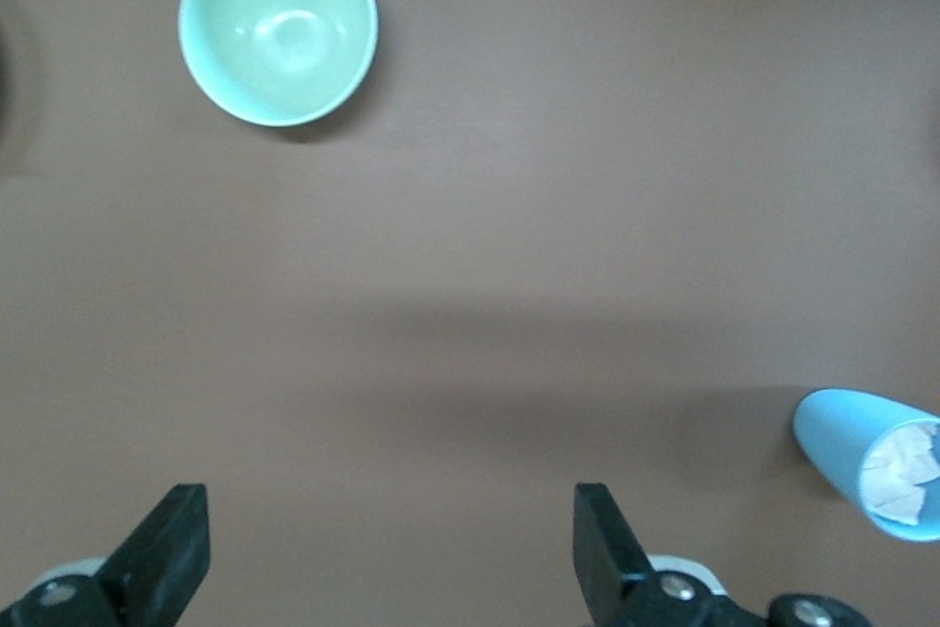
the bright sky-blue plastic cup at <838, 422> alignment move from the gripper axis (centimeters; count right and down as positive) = (+28.8, +7.0)
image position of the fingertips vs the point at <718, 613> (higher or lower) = higher
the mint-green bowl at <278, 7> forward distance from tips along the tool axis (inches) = 12.3
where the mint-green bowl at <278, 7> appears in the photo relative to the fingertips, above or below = above
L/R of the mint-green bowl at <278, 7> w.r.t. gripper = left
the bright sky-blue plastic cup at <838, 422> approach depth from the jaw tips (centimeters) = 25.3
